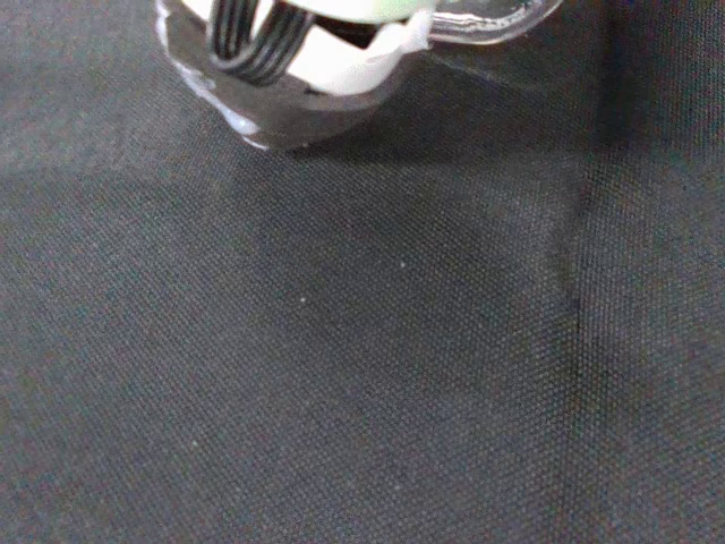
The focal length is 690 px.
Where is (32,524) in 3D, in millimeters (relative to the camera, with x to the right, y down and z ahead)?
(-49, 37, 103)

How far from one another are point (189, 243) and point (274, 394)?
34 millimetres

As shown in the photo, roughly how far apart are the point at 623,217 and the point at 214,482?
7.7 centimetres

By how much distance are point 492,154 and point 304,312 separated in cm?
4.4

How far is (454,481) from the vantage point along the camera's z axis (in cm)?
9.7

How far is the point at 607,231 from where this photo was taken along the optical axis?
11.3 centimetres

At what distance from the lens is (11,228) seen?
0.131 m

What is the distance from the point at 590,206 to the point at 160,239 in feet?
0.247

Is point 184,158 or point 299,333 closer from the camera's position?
point 299,333

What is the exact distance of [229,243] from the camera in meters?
0.123

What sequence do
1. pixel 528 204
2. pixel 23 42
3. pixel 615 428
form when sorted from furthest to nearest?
pixel 23 42 > pixel 528 204 > pixel 615 428

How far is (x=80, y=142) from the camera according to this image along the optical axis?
0.140 m

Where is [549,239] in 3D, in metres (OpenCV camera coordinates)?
(0.030, -0.005, 0.114)

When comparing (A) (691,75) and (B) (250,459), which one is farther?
(A) (691,75)

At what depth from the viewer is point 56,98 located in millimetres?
147

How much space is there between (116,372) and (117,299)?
0.045 ft

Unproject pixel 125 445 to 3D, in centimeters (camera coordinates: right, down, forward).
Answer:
(-3.7, 2.7, 10.7)

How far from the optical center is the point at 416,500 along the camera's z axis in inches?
3.81

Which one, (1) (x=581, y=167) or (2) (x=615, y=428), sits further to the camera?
(1) (x=581, y=167)

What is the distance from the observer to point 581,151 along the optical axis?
0.121 meters

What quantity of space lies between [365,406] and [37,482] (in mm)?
51

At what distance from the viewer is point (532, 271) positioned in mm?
111

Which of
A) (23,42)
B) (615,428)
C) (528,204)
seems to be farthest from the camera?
(23,42)
